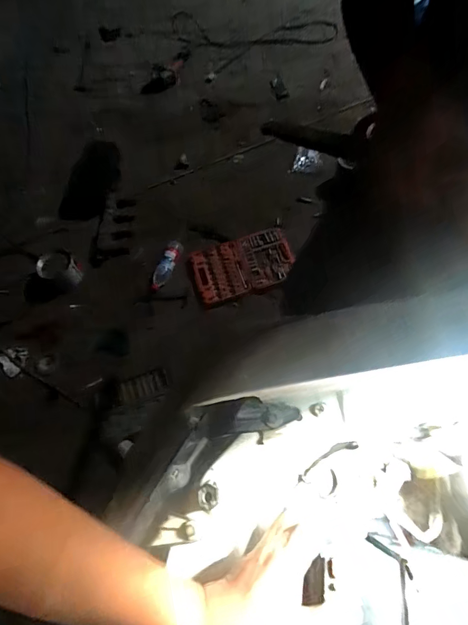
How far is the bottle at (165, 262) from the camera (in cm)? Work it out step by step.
Endpoints: (177, 241), (154, 290)
Physical size ≈ 22.4 cm
Apparent size = √((177 − 154)² + (290 − 241)²) = 54 px
Focal length ≈ 400 px
Depth = focal length × physical size / apparent size = 400 × 22.4 / 54 = 165.9 cm
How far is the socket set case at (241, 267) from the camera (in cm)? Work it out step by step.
Endpoints: (192, 282), (290, 249)
Physical size ≈ 40.6 cm
Apparent size = √((290 − 192)² + (282 − 249)²) = 103 px
Depth = focal length × physical size / apparent size = 400 × 40.6 / 103 = 157.7 cm
